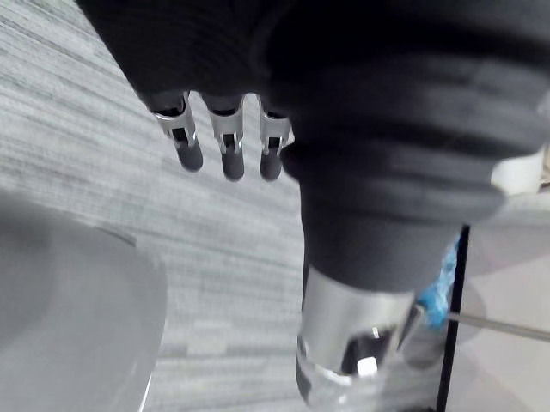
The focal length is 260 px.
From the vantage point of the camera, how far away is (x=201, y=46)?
0.204 feet

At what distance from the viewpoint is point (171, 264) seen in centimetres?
57.8

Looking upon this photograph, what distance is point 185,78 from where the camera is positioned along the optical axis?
0.244 feet

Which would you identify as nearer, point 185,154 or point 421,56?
point 421,56

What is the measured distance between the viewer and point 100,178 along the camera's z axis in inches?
19.46

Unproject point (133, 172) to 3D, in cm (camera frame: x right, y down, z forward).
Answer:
(-30.2, -8.2, 53.1)

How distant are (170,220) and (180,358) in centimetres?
31.8

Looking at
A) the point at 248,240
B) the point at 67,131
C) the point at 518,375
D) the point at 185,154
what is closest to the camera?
the point at 185,154

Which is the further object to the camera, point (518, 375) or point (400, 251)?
point (518, 375)

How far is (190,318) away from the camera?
1.993 ft

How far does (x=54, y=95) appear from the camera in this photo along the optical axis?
452mm

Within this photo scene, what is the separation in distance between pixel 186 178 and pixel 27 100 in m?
0.289

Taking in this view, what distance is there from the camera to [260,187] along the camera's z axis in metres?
0.727

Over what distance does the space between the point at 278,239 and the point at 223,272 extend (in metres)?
0.191

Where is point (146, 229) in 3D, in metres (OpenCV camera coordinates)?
(-0.283, 0.035, 0.544)

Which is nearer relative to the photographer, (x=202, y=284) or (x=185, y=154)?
(x=185, y=154)

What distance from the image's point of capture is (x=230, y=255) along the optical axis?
26.43 inches

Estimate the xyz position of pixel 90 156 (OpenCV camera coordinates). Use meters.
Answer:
(-0.357, -0.105, 0.486)

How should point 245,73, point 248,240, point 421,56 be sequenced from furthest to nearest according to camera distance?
point 248,240 → point 245,73 → point 421,56

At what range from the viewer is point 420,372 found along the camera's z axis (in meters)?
1.331

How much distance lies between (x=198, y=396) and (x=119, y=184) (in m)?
0.524

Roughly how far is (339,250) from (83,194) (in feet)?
1.846

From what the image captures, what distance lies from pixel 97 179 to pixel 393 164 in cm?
57.7
